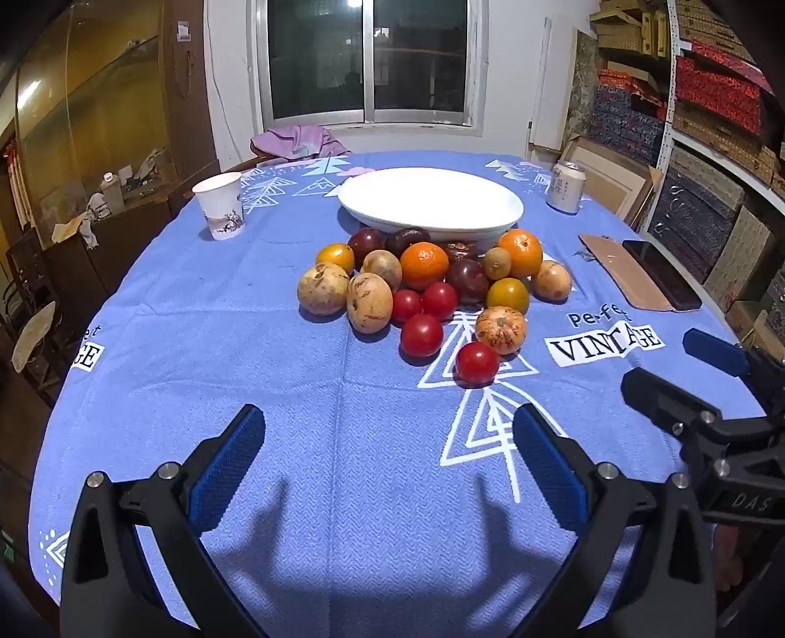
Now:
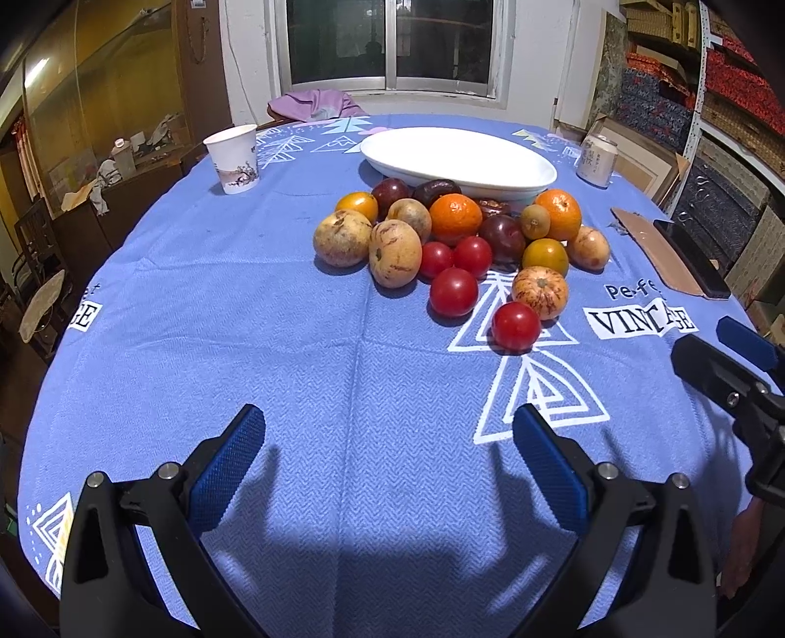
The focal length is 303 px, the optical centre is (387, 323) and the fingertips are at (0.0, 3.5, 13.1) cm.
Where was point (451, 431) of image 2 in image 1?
[421, 456]
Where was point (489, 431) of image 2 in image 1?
[454, 455]
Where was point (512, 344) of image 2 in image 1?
[475, 378]
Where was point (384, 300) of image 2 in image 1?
[362, 345]
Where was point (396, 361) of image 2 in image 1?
[372, 399]
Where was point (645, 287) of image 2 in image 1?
[608, 312]
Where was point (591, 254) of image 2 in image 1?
[554, 287]
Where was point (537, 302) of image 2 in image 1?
[497, 339]
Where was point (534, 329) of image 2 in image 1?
[492, 365]
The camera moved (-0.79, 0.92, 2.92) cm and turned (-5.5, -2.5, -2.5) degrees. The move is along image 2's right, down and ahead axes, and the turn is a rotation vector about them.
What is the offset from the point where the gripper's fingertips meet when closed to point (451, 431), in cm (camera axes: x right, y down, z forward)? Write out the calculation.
Same point in image 1: (421, 456)
Lens distortion: too large to triangulate
Depth ≈ 14.1 cm
Right of the camera ≈ 3.2 cm
Down from the camera ≈ 5.3 cm
Offset = (right, down, depth) − fingertips = (3.2, 5.3, 14.1) − (0.0, 3.5, 13.1) = (3.2, 1.8, 1.0) cm
Would closing now pinch that exact spot? no
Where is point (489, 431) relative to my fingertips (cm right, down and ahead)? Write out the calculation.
Same point in image 1: (454, 455)
Lens distortion: too large to triangulate
Depth ≈ 13.9 cm
Right of the camera ≈ 5.1 cm
Down from the camera ≈ 5.4 cm
Offset = (right, down, depth) − fingertips = (5.1, 5.4, 13.9) − (0.0, 3.5, 13.1) = (5.1, 1.9, 0.8) cm
Would closing now pinch that exact spot? no
